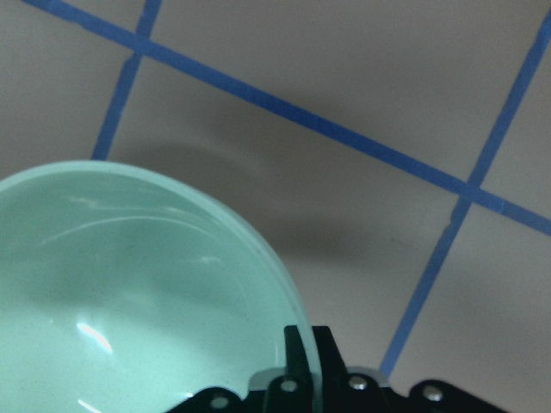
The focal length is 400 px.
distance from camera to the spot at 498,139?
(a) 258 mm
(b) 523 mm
(a)
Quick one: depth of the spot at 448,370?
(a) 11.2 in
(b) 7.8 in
(a)
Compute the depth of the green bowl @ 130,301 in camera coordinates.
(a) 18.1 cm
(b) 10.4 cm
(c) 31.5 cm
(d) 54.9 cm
(a)
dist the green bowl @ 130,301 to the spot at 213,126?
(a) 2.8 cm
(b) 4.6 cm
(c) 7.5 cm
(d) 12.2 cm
(d)
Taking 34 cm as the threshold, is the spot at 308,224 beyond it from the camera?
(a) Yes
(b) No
(b)
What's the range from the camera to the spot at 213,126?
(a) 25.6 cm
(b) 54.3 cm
(a)
